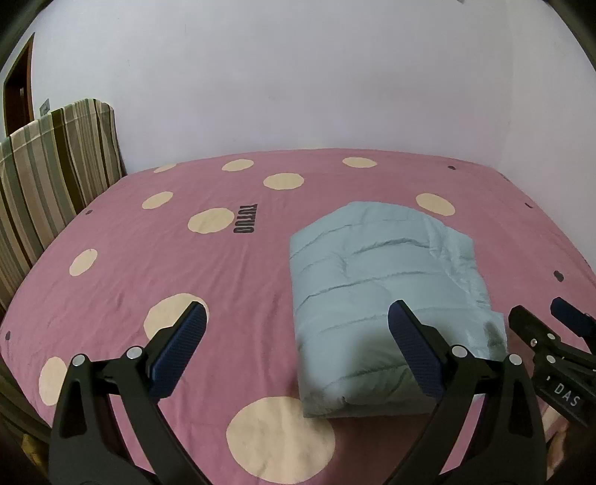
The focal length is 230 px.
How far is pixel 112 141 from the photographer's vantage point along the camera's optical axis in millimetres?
756

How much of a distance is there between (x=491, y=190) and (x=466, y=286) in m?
0.610

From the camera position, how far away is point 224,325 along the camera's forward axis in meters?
0.274

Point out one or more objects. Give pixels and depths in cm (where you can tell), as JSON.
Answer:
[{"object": "striped cushion", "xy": [45, 168]}, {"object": "pink sheet", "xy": [149, 261], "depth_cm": 37.4}, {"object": "light blue quilted puffer jacket", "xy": [376, 284], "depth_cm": 21.6}]

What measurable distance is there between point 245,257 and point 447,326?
0.309 m

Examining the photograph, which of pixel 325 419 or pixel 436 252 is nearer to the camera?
pixel 325 419

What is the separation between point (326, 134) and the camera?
2.623 ft

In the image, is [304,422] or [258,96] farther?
[258,96]

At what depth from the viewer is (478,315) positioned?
17.0cm

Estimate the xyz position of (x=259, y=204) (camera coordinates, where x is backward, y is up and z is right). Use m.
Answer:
(-0.513, 0.088, -0.090)

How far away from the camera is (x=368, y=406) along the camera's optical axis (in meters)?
0.139

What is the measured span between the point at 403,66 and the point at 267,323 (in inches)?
36.90

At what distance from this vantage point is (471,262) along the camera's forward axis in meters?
0.250

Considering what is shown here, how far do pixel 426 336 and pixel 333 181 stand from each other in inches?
21.42

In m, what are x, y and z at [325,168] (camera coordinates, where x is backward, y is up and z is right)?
(-0.659, 0.223, 0.079)

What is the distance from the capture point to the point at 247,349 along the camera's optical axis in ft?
0.809

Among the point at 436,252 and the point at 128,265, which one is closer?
the point at 436,252

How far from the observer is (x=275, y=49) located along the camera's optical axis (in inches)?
23.93
